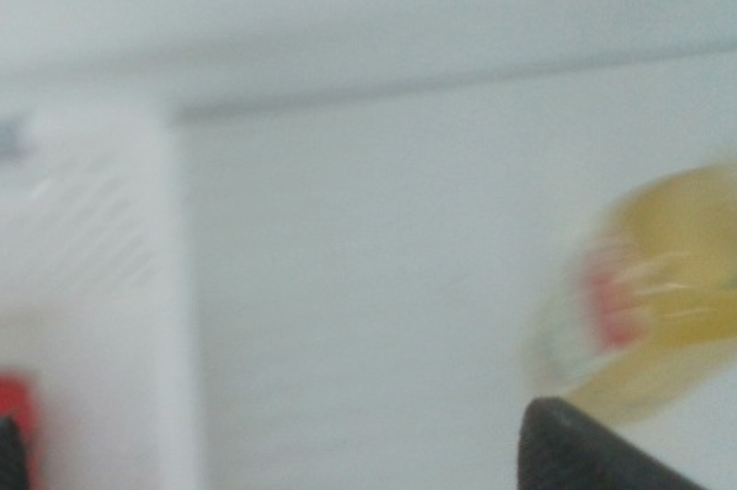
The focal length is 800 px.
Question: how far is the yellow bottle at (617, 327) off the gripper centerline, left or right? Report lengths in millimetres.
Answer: 132 millimetres right.

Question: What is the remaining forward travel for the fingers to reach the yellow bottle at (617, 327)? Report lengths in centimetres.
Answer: About 17 centimetres.

